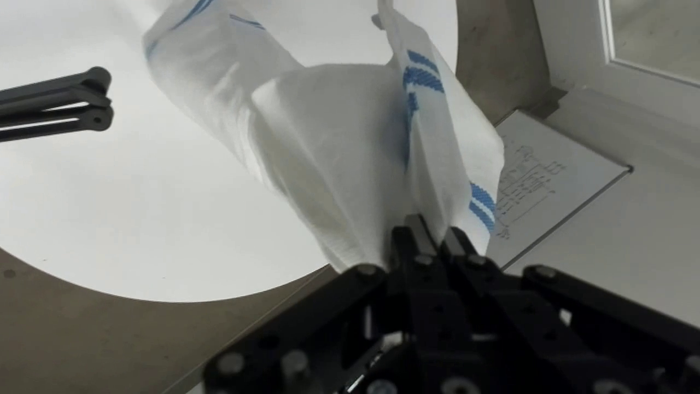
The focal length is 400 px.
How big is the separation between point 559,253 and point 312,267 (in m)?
0.877

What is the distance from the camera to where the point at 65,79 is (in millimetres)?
390

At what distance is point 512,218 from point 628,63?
0.702 metres

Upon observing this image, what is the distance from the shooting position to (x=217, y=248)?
0.834m

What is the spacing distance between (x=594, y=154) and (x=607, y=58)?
365 millimetres

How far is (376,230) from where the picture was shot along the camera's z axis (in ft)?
0.553

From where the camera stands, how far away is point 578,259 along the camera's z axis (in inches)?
50.99

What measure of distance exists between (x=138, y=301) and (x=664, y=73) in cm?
219.8

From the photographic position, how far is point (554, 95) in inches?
72.03

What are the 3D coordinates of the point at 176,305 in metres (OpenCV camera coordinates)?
(-0.789, 0.491, 1.835)

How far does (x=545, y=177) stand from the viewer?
5.025 feet

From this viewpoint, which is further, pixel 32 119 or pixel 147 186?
pixel 147 186

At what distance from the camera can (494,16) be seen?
5.208 ft

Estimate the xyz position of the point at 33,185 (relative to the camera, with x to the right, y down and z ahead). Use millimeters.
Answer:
(-511, -21, 648)

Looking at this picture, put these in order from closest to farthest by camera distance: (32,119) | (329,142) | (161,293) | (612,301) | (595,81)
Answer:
(612,301), (329,142), (32,119), (161,293), (595,81)

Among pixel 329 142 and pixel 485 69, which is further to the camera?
pixel 485 69

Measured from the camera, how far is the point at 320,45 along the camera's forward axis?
2.253 feet
